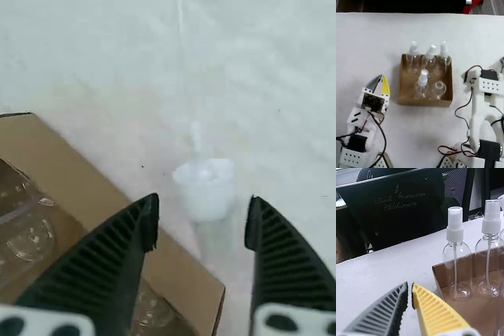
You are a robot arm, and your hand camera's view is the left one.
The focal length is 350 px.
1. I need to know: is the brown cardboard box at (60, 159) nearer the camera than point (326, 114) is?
nope
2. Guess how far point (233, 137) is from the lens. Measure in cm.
19.1 centimeters
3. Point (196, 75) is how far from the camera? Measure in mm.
190 millimeters
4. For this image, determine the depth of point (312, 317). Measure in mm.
78 millimeters
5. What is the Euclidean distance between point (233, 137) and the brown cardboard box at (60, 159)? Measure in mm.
100 millimeters
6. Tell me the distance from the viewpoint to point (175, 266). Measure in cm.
19.1 centimeters
